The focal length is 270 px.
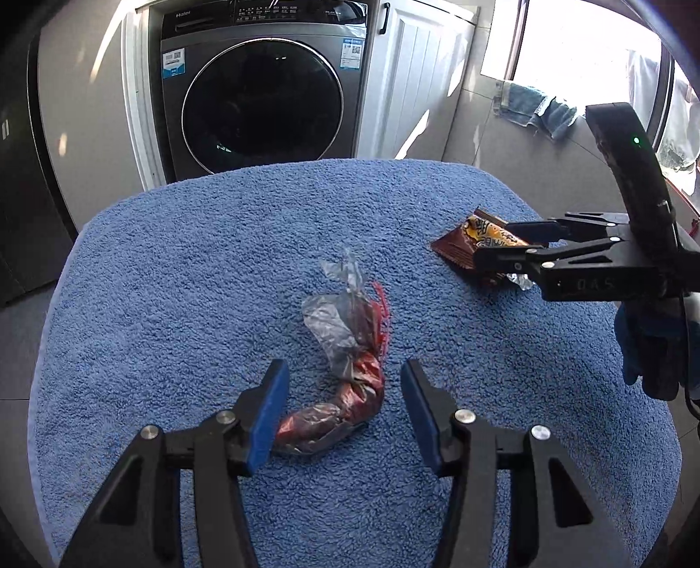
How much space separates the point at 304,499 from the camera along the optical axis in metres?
0.093

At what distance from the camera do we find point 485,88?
27.38 inches

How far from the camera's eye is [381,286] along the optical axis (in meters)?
0.185

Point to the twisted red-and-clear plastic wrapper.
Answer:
[345,372]

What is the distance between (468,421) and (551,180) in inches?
33.61

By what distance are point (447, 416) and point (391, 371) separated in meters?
0.070

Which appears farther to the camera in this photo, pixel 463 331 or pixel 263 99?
pixel 263 99

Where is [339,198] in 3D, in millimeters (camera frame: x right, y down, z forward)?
(-10, -84, 255)

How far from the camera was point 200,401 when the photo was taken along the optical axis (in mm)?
116

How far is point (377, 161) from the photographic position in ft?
1.094

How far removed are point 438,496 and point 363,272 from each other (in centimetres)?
14.8

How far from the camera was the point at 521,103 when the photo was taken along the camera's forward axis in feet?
1.902

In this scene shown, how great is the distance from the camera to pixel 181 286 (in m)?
0.163

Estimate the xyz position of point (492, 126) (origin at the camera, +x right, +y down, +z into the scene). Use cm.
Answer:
(50.5, -56.5, 74.3)

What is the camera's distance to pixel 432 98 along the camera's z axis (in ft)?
2.644

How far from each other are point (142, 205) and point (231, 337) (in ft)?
0.710

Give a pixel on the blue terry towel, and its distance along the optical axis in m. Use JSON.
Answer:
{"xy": [174, 284], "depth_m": 0.162}

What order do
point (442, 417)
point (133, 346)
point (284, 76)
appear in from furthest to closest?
point (284, 76) → point (133, 346) → point (442, 417)

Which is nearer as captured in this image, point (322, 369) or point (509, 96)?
point (322, 369)
